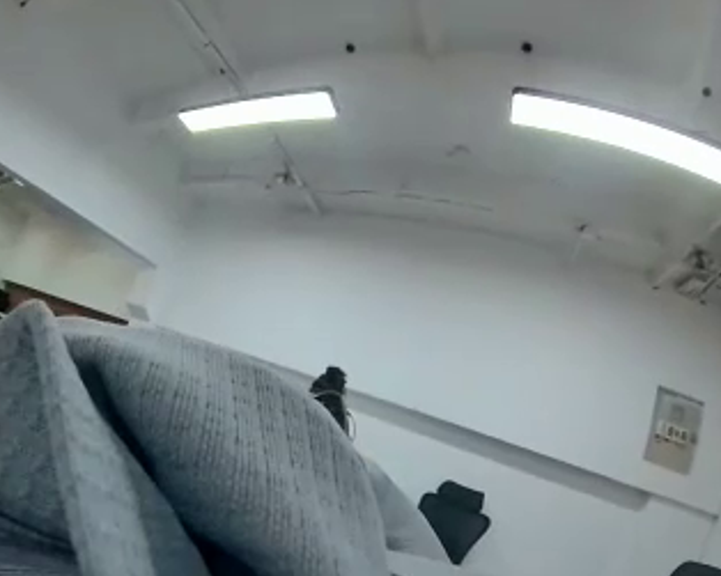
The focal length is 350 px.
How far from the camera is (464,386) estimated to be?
267.7cm

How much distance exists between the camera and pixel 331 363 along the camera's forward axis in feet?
9.764

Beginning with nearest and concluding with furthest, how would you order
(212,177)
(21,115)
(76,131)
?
(21,115) → (76,131) → (212,177)

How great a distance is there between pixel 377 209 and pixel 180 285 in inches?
91.93

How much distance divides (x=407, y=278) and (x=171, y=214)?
275.5 cm

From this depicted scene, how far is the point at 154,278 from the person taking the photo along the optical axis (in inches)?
140.03

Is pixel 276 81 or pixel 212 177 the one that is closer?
pixel 276 81

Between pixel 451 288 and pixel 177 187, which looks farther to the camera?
pixel 177 187

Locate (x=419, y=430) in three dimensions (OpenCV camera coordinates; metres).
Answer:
(0.502, 1.101, 2.643)

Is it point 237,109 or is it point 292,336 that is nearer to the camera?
point 237,109

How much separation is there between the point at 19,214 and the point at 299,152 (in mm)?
6783

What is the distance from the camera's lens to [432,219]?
326.9 centimetres

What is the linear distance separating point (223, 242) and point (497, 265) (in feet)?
9.126

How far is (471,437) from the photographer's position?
8.341 ft

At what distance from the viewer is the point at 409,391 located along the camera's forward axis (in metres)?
2.751

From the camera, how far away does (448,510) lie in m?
2.175

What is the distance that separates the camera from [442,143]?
8.980ft

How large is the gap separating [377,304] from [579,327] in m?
1.651

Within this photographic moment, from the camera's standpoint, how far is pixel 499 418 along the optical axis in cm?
252.6

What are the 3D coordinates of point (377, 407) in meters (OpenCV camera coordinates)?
(0.169, 0.973, 2.790)

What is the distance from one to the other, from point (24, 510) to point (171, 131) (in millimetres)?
4061

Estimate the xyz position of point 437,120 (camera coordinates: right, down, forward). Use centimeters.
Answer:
(58.2, -121.5, 256.5)

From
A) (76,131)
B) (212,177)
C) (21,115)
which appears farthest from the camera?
(212,177)
